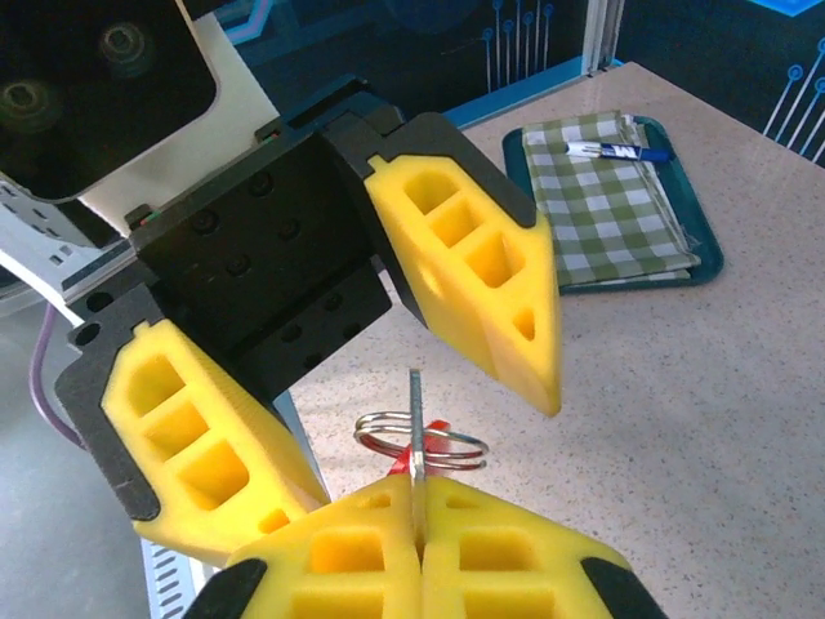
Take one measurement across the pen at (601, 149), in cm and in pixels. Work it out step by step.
True size ≈ 13.2 cm
Edges: (565, 147), (669, 155)
Apparent size = sqrt((669 - 565)^2 + (155 - 147)^2) = 104 px
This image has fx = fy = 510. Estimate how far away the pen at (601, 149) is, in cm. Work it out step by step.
Depth = focal length * true size / apparent size = 510 * 13.2 / 104 = 64.7 cm
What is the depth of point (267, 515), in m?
0.087
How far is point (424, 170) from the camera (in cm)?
11.7
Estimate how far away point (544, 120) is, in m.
0.762
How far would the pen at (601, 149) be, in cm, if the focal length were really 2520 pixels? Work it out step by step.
Depth = focal length * true size / apparent size = 2520 * 13.2 / 104 = 319.8 cm
